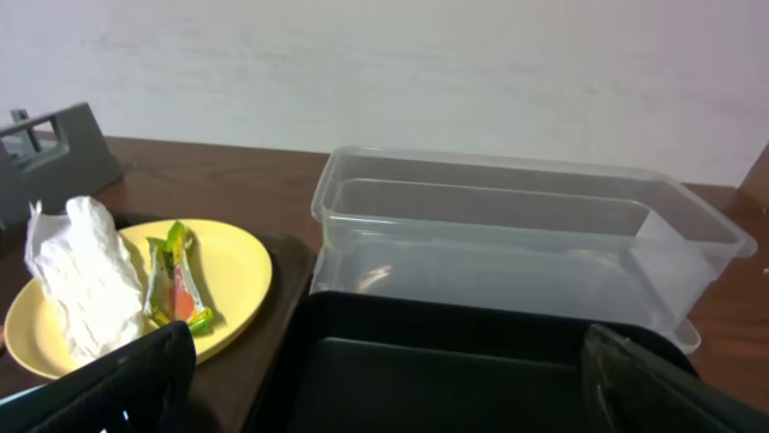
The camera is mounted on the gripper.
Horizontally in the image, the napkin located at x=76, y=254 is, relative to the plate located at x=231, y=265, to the left.
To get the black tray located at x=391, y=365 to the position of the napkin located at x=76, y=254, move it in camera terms 26.5 centimeters left, 7.8 centimeters up and 3.7 centimeters forward.
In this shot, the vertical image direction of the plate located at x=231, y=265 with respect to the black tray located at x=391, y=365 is up.
